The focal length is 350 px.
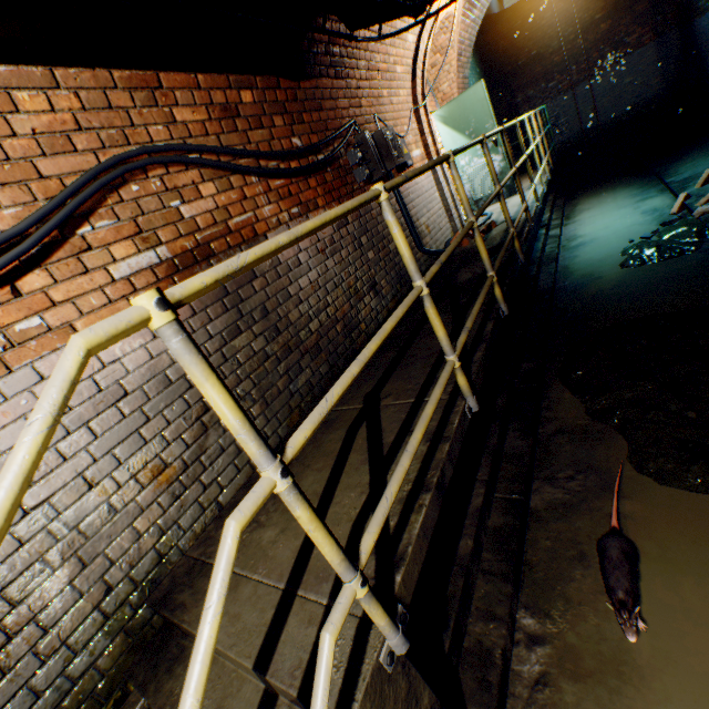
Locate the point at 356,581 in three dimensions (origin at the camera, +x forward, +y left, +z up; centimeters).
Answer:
(106, 0, -68)

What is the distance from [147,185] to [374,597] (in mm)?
2488

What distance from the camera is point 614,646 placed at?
64.0 inches

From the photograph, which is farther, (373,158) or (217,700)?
(373,158)

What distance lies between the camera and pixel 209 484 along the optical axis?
2229mm

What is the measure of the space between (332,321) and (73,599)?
8.34 feet

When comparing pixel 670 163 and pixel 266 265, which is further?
pixel 670 163

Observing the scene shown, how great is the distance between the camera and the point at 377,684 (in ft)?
3.63

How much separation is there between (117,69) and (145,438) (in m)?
2.11

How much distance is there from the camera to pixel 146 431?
2.00m

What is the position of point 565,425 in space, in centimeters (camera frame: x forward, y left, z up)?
(284, -169, -57)

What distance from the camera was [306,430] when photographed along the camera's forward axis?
1043 mm

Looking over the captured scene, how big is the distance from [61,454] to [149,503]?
1.65 ft

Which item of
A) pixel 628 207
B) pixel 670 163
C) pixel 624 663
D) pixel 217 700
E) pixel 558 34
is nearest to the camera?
pixel 217 700

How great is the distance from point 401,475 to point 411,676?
2.20ft

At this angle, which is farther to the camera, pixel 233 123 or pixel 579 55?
pixel 579 55

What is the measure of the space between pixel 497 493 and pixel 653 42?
13.9 metres

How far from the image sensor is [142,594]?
6.09ft

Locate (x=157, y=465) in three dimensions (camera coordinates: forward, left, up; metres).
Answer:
(2.01, 1.12, -0.63)

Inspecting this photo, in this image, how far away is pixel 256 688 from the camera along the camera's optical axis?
1380 mm

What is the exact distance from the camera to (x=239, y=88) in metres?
2.77

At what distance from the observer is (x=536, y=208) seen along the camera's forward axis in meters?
5.51

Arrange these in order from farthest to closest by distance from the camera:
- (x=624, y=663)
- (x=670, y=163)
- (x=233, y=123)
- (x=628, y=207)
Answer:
(x=670, y=163)
(x=628, y=207)
(x=233, y=123)
(x=624, y=663)
